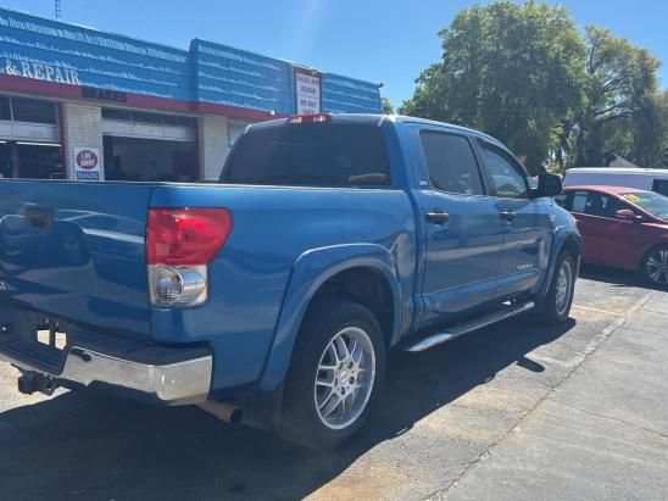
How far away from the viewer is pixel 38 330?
318cm

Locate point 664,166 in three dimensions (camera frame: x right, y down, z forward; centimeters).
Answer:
(3170, -806, 5763)

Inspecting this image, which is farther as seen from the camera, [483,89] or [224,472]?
[483,89]

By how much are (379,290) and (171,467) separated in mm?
1570

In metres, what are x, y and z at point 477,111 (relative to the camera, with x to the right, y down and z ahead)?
(7.52, -7.30, 31.55)

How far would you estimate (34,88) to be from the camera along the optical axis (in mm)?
11359

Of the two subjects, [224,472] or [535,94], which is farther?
[535,94]

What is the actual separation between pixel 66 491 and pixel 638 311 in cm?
693

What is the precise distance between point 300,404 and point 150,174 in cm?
1342

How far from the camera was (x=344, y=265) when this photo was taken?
325 cm

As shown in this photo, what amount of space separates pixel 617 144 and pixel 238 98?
115 ft

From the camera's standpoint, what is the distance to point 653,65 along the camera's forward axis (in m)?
39.7

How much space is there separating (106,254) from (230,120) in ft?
47.4

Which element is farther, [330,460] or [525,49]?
[525,49]

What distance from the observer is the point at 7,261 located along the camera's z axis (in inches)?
129

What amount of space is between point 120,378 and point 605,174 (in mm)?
12305

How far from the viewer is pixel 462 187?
15.5ft

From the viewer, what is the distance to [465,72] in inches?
1249

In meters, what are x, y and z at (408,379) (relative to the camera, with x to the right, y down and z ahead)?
(0.59, 1.02, 4.73)

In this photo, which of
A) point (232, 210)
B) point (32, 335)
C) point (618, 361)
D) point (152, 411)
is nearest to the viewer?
point (232, 210)

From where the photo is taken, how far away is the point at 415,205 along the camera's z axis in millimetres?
3928

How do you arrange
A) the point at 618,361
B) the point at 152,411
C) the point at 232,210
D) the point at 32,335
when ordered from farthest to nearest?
the point at 618,361 → the point at 152,411 → the point at 32,335 → the point at 232,210

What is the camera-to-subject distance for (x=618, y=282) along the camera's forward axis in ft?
32.0
